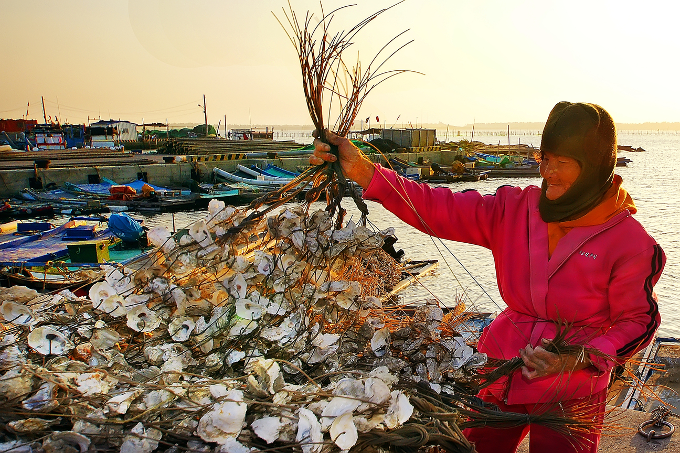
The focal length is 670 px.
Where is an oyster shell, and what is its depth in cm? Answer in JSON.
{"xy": [50, 341], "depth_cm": 154.6}
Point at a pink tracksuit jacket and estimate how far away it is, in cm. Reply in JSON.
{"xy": [540, 283], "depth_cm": 160.8}
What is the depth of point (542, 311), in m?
1.610
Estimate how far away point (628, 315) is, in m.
1.565
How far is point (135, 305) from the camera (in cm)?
159.6
